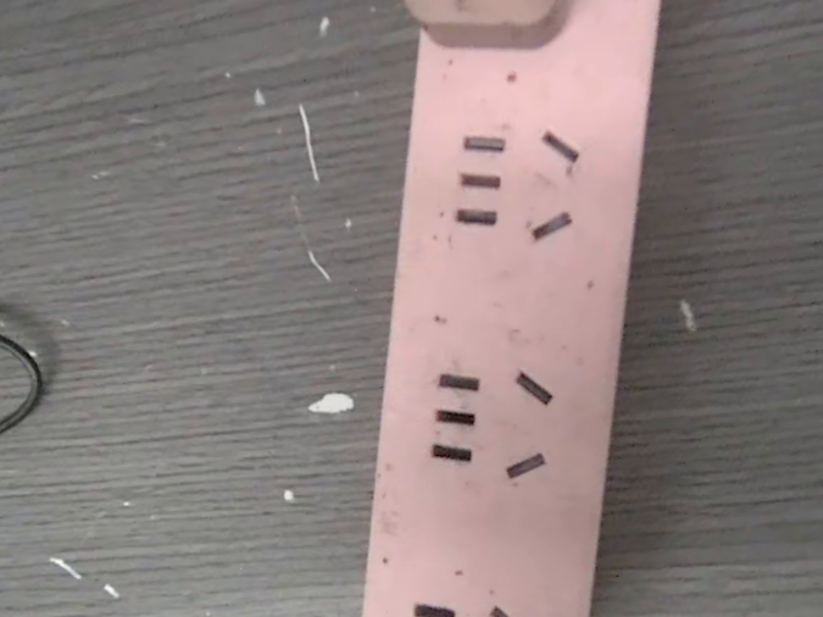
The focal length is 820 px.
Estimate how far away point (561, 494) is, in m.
0.15
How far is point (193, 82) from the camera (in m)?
0.20
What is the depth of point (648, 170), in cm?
17.6
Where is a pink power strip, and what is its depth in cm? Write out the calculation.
Location: (526, 133)
Opposite edges: (401, 235), (629, 261)
Size in the image = √((629 - 401)² + (261 - 235)²) = 229 px
Actual size ≈ 4.3 cm
Distance from the camera = focal length · actual size / size in the image = 820 · 4.3 / 229 = 15.4 cm
